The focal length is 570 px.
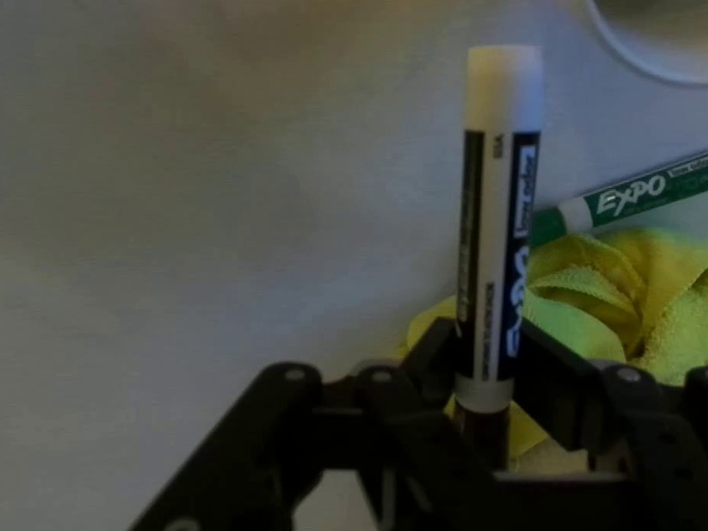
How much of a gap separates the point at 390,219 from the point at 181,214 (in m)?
0.098

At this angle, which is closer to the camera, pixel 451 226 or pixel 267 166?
pixel 267 166

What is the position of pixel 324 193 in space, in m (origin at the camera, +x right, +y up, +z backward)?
(-0.013, 0.033, -0.262)

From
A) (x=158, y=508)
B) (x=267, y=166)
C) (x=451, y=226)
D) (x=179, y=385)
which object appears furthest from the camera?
(x=179, y=385)

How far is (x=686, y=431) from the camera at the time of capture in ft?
0.313

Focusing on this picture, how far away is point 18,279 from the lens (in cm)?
28.2

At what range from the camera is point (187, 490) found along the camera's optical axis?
0.296 feet

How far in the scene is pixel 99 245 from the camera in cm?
27.2

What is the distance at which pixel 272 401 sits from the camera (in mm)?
113

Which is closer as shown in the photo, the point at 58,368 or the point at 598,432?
the point at 598,432

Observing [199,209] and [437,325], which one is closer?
[437,325]

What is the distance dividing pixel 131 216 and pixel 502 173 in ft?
0.638

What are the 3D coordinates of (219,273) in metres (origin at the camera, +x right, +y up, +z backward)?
(-0.068, -0.004, -0.288)

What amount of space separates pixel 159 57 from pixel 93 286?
0.416 ft

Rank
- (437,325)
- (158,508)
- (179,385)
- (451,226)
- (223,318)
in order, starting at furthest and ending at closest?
(179,385) > (223,318) > (451,226) > (437,325) > (158,508)

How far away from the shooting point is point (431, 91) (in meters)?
0.234

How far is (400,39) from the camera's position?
0.720 feet

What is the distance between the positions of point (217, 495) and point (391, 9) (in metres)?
0.184

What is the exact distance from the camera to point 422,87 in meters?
0.233

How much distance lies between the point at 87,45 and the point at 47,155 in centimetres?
5.3

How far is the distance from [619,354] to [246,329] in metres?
0.190

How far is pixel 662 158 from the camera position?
26.4cm

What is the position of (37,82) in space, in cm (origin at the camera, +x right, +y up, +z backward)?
(-12.1, 7.0, -22.2)
